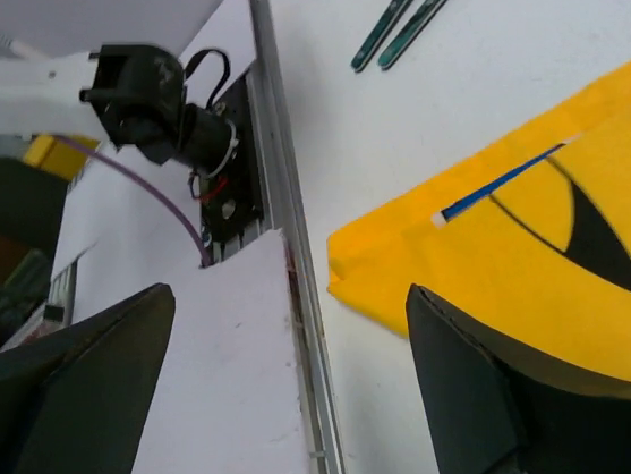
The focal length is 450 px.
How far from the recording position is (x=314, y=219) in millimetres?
363

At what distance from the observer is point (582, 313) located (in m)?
0.205

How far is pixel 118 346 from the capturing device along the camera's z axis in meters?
0.105

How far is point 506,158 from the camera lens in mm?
257

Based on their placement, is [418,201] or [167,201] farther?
[167,201]

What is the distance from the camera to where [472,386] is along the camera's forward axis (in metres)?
0.093

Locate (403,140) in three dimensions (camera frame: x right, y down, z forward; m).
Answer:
(0.064, -0.070, 0.322)

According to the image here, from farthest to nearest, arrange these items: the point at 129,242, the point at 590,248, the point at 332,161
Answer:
the point at 129,242 > the point at 332,161 > the point at 590,248

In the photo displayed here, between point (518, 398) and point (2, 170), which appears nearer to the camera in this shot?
point (518, 398)

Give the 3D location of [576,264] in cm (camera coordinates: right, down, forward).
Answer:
(12.5, 1.3, 21.3)

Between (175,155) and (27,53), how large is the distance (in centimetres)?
42.5

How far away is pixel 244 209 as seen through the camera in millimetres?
430

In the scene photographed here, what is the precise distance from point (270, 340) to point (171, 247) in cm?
22.8

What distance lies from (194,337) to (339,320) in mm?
181

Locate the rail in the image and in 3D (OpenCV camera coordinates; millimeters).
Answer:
(303, 309), at (-10, 55, 339)

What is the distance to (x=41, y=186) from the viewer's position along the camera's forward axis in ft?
3.699

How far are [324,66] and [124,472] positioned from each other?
38.8cm

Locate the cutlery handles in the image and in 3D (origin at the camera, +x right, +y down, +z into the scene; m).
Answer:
(421, 20), at (0.081, -0.165, 0.341)

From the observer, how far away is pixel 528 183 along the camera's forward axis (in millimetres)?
243
